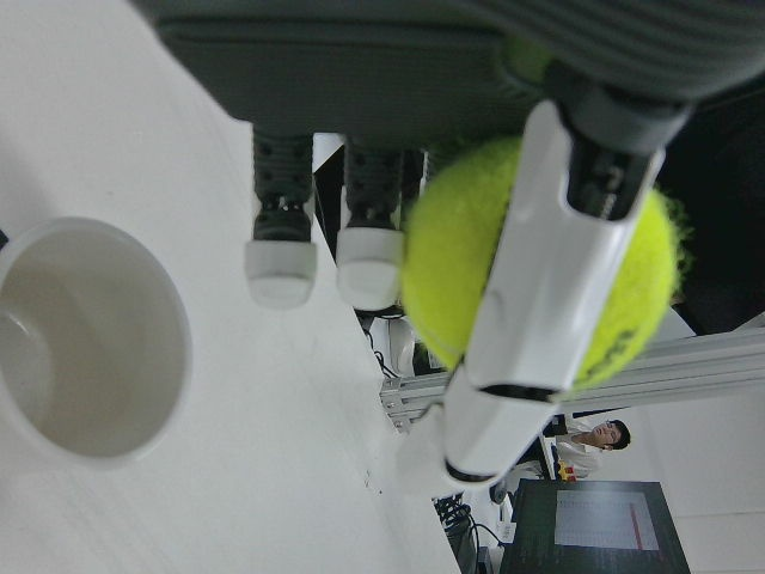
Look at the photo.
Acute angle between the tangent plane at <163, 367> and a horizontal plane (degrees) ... 81
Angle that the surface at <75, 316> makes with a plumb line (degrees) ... 2
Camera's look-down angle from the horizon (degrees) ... 19
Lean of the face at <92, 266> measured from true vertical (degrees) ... 0
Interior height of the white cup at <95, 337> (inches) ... 3.3
